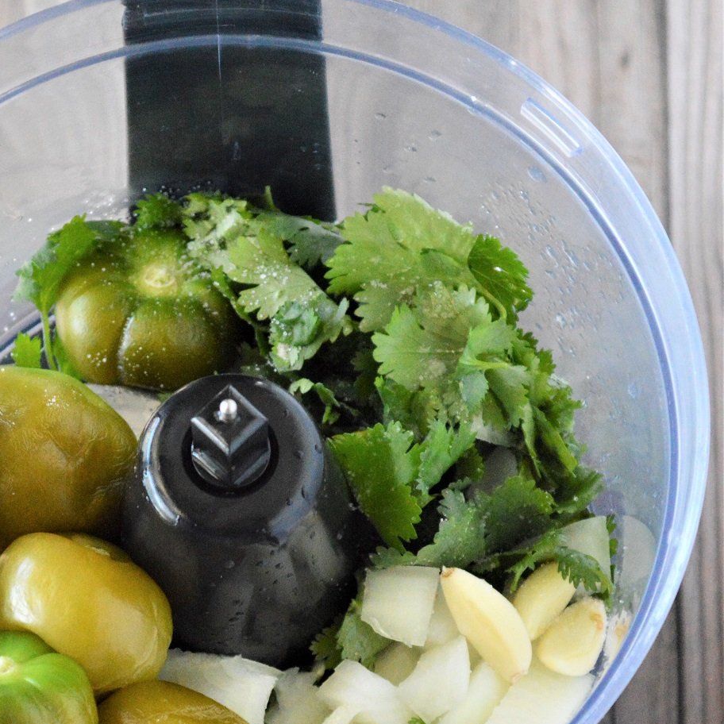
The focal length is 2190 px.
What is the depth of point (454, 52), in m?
0.547
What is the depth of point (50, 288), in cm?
57.9
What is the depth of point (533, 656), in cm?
52.5
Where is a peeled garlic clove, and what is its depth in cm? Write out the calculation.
Position in the image: (489, 623)
Endpoints: (448, 570), (525, 672)
Size in the image = √((525 − 448)² + (672 − 570)²) = 128 px
True size ≈ 3.0 cm
Distance from the camera = focal length × true size ÷ size in the image = 2190 × 3.0 ÷ 128 = 51.3 cm
